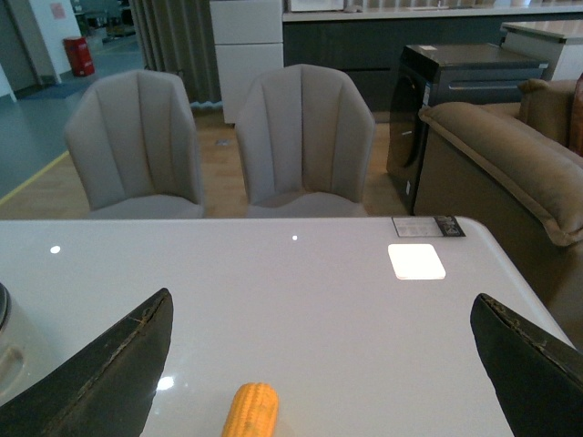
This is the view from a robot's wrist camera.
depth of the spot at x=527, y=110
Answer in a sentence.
I'd estimate 1.52 metres.
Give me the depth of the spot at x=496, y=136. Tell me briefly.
Maybe 1.29 metres.
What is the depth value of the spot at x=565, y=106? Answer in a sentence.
The spot at x=565, y=106 sits about 1.42 metres away.
